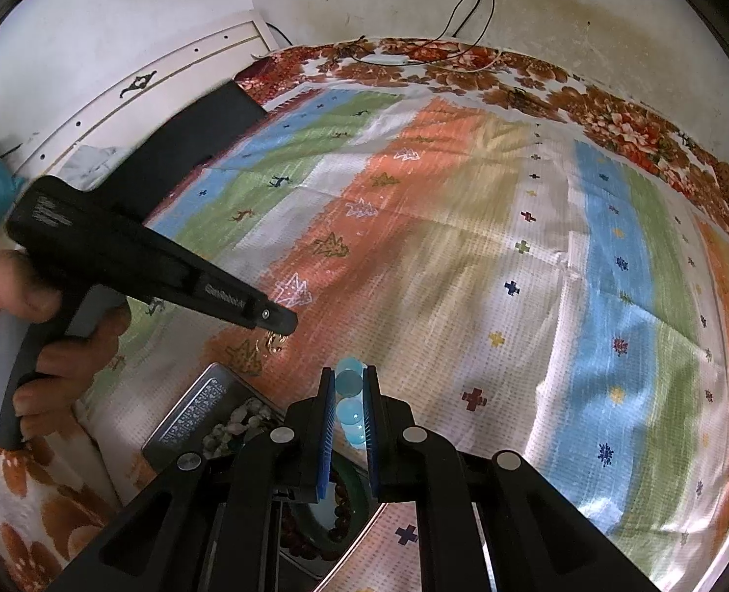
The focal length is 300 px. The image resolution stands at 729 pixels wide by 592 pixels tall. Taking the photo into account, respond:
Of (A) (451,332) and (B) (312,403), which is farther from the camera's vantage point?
(A) (451,332)

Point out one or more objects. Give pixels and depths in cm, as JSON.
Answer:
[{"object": "small gold trinket", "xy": [272, 342], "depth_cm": 26.4}, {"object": "open metal tin", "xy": [197, 412], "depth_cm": 17.8}]

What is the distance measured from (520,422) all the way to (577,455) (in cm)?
6.6

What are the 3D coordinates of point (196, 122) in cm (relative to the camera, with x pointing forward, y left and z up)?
(9.1, 6.5, 7.0)

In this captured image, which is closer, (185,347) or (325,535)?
(325,535)

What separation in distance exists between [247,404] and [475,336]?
7.98 inches

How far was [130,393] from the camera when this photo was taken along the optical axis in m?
0.23

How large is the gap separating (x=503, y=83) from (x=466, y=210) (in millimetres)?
575

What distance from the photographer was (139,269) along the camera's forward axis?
83mm

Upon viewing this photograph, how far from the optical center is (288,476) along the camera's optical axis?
0.07 meters

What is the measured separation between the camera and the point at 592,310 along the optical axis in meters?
0.25

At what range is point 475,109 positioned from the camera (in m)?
0.52

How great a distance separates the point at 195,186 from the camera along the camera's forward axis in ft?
1.47

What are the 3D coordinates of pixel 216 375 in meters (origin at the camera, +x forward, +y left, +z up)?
(0.184, 0.102, -0.055)

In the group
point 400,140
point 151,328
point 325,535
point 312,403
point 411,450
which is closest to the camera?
point 411,450

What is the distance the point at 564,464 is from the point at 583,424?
40 mm

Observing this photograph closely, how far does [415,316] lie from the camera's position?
0.27m

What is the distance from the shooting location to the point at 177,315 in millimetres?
281
